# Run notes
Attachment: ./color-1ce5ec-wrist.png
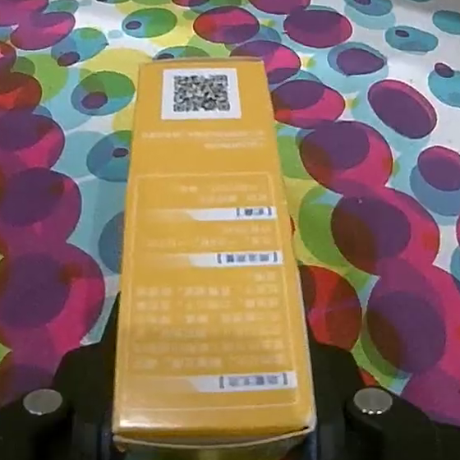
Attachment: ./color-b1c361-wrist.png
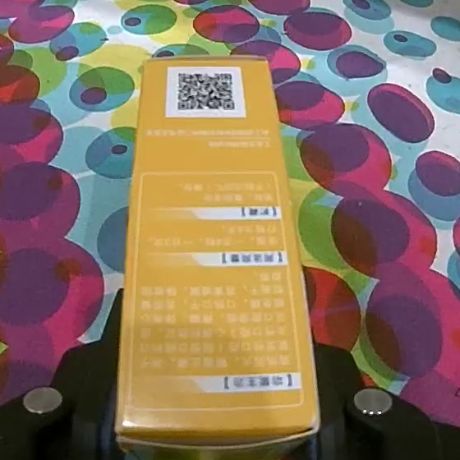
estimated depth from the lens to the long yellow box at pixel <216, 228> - 88 millimeters.
